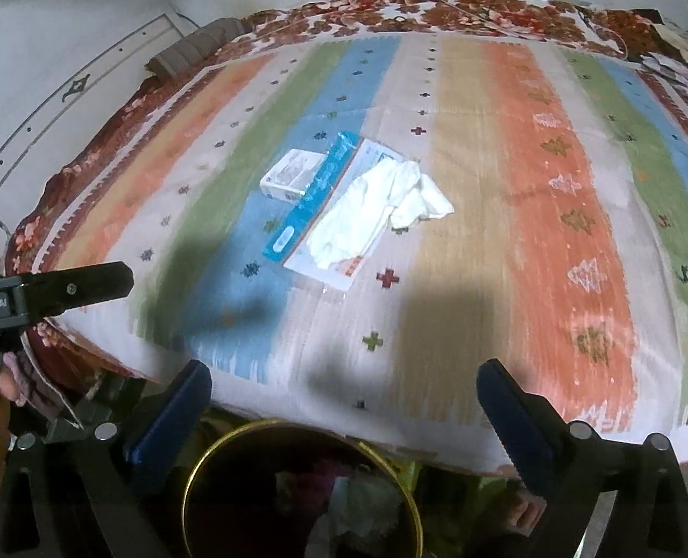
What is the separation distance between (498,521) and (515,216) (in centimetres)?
42.9

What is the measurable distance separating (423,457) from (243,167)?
438 millimetres

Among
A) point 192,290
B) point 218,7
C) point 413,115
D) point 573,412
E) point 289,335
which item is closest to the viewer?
point 573,412

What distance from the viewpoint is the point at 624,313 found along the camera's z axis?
0.22 metres

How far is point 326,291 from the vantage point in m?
0.30

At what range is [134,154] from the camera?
24.51 inches

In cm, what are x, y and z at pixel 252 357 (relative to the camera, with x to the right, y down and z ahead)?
(-8.2, 7.1, 28.3)

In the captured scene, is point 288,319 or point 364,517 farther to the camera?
point 364,517

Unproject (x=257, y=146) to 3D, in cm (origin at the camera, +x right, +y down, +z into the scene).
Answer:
(-13.6, -20.8, 47.8)

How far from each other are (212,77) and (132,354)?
0.82 m

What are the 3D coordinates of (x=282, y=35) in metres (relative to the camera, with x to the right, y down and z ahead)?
(-0.198, -0.784, 0.842)

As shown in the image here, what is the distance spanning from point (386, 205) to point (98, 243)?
0.48 m

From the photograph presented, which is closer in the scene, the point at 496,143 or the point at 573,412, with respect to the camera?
the point at 573,412

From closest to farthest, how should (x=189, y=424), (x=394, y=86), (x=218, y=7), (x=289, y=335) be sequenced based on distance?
1. (x=189, y=424)
2. (x=289, y=335)
3. (x=394, y=86)
4. (x=218, y=7)

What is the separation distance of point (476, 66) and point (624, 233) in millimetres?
440

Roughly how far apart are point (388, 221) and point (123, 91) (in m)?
1.22

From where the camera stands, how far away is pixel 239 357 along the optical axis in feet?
0.94

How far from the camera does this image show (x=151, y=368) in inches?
13.01

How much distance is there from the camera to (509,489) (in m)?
0.40

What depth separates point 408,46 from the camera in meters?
0.60

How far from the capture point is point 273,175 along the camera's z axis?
38.2 cm

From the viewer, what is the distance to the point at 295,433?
0.32 meters

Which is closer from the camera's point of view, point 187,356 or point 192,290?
point 187,356
